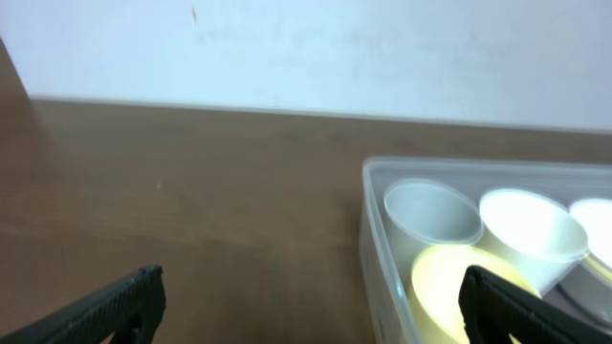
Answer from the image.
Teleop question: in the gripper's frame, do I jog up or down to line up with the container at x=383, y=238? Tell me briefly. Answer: It's down.
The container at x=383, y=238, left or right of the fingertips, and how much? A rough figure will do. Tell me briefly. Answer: Close to 50 millimeters right.
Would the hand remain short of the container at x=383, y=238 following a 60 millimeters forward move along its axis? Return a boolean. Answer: True
